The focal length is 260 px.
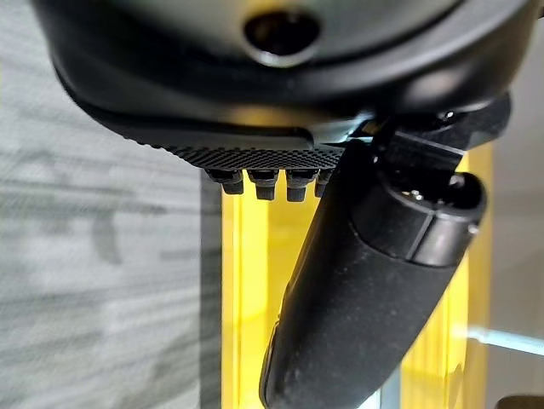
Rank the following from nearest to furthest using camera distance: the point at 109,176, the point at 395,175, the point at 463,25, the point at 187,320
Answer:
the point at 463,25 → the point at 395,175 → the point at 109,176 → the point at 187,320

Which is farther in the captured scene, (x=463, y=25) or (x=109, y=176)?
(x=109, y=176)

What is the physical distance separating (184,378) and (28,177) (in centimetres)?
58.4

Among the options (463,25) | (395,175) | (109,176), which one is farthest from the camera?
(109,176)

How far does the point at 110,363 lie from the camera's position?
566mm

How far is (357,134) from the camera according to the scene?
6.2 centimetres

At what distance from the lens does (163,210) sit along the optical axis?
2.091 feet

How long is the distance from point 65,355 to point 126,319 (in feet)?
0.381

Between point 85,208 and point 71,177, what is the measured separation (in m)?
0.063

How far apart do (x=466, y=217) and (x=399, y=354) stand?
4.4 centimetres

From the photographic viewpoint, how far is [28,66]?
482 millimetres

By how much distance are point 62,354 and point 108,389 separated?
0.444 feet

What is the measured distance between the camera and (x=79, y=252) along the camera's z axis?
531mm

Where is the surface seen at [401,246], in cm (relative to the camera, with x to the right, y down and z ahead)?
(3.0, 1.0, 5.9)

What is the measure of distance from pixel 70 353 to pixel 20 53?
0.567 meters

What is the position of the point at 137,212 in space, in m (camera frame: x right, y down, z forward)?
(-0.304, 0.020, 0.602)

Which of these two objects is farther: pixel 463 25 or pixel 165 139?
pixel 165 139

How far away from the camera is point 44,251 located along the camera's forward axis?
49.6cm

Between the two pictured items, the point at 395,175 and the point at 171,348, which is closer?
the point at 395,175

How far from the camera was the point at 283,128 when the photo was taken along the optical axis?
0.062 metres

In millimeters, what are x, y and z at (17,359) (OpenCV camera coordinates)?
(-463, 281, 467)

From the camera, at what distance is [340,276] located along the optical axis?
0.067 metres

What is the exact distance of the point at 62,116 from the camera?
1.690 ft
